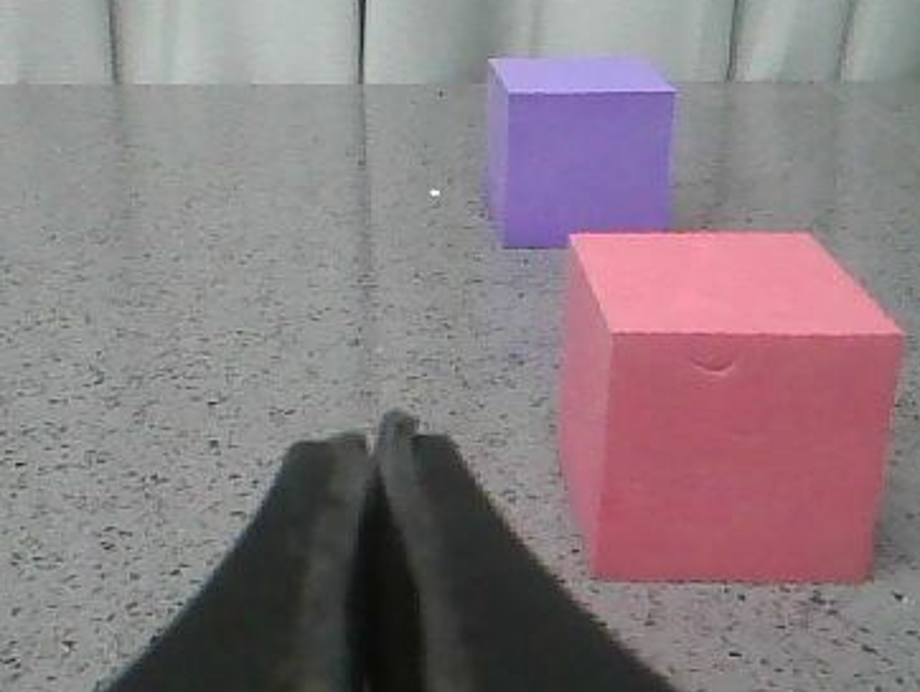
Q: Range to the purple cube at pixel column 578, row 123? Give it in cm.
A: Approx. 44.9 centimeters.
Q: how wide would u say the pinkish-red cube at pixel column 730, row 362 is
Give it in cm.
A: Approx. 7.4 centimeters.
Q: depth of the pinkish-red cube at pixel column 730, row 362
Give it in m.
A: Approx. 0.255 meters.
